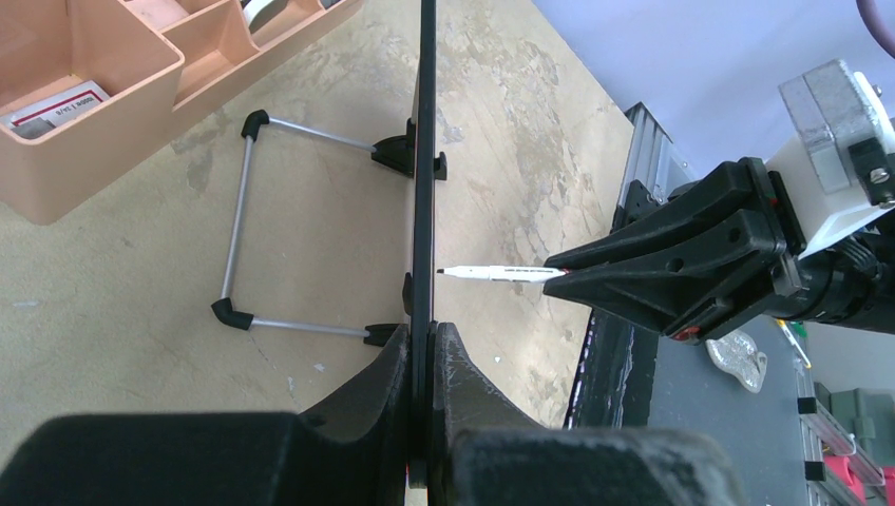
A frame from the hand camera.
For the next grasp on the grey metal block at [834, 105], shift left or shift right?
right
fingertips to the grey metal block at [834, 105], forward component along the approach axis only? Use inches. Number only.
3.3
